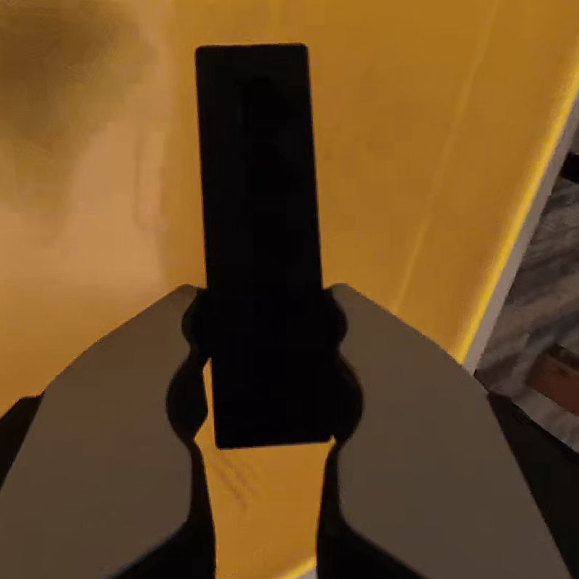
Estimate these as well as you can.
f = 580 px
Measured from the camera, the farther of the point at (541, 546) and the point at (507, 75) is the point at (507, 75).
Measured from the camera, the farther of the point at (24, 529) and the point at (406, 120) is the point at (406, 120).
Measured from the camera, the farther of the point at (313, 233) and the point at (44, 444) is the point at (313, 233).
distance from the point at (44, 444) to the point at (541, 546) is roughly 0.068 m
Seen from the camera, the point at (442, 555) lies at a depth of 0.068 m.
